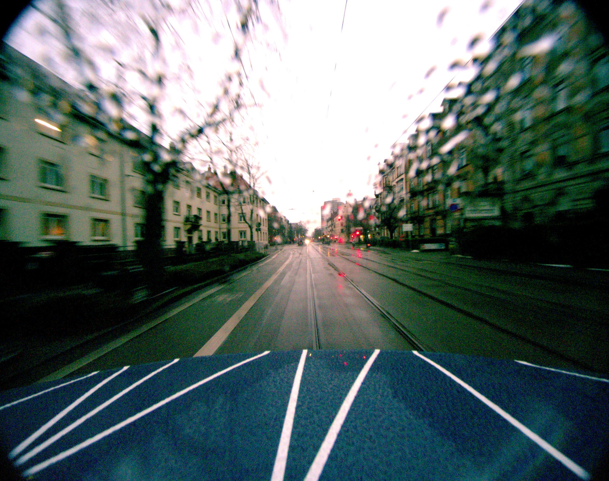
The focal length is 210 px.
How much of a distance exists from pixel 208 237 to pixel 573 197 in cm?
3698

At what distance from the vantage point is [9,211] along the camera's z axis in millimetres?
10661

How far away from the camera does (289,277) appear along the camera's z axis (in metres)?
9.72

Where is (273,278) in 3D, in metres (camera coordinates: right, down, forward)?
(-1.45, 1.61, 9.63)

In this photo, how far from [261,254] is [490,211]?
18627 millimetres

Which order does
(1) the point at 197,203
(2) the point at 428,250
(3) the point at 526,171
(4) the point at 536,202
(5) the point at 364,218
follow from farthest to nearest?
1. (5) the point at 364,218
2. (1) the point at 197,203
3. (2) the point at 428,250
4. (3) the point at 526,171
5. (4) the point at 536,202

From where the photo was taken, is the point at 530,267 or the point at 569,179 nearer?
the point at 530,267

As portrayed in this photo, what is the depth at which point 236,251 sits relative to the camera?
85.4 ft

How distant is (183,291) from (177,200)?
2127 centimetres

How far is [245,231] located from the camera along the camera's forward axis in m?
36.9

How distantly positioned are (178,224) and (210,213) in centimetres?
877

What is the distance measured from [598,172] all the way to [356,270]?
15.4 m

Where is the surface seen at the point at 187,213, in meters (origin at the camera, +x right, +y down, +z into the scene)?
(-14.62, -3.58, 26.42)

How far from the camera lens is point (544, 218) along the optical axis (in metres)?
15.4

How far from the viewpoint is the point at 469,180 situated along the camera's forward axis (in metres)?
22.6

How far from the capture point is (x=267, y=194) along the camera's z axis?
783 inches

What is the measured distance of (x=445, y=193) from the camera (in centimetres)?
2657

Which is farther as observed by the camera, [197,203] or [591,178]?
[197,203]

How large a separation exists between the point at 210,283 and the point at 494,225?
16034 mm

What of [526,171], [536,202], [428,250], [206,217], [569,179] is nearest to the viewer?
[569,179]

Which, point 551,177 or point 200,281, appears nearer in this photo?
point 200,281

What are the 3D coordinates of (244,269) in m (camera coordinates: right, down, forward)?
(-3.68, 1.58, 12.95)

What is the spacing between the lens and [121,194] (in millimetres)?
17158
